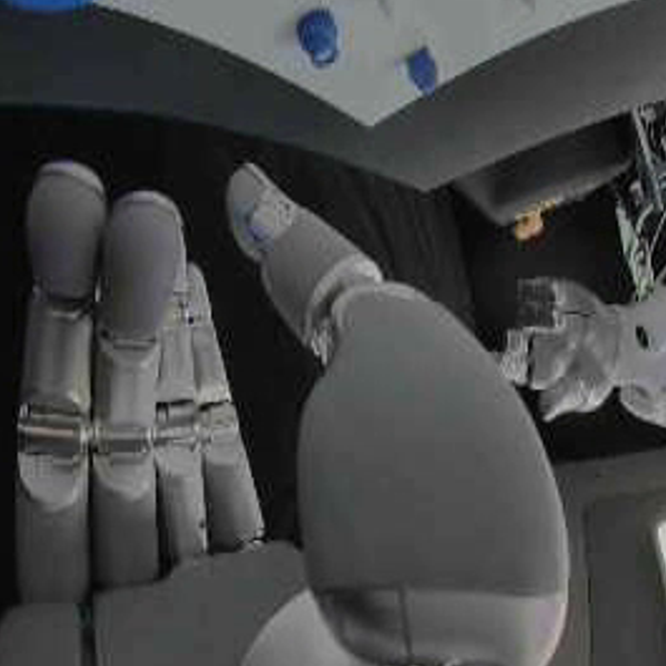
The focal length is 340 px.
The scene depth at the point at (207,89) is 19.3 centimeters.
Looking through the camera, the point at (360,141) is about 36.6 centimeters away.
The camera is separated from the point at (222,285) by 68.1 centimeters.
